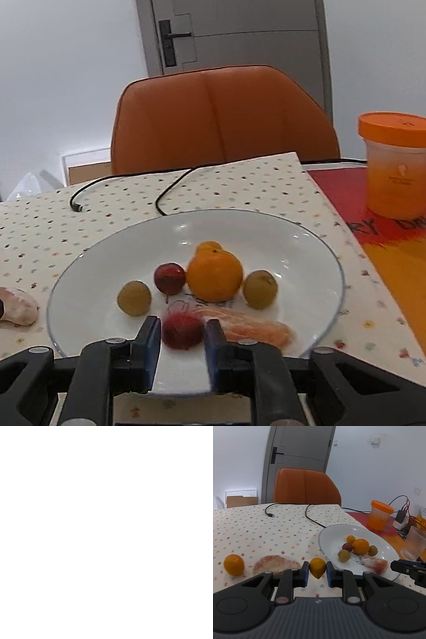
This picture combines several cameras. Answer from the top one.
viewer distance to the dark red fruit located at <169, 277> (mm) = 274
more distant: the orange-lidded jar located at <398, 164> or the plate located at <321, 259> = orange-lidded jar
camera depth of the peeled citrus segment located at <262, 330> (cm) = 21
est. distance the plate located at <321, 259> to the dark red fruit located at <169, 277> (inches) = 5
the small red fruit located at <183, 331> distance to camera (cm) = 13
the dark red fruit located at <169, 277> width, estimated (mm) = 25
